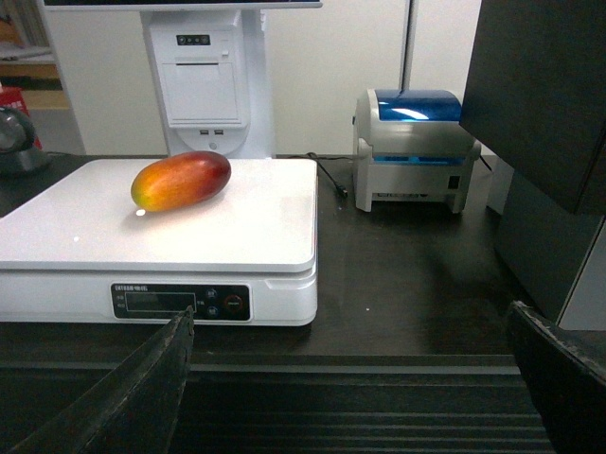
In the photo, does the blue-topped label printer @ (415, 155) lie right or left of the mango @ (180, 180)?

Right

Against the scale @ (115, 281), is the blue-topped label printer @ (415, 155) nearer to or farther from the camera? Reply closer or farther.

Farther

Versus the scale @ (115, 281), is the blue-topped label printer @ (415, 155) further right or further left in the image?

Right

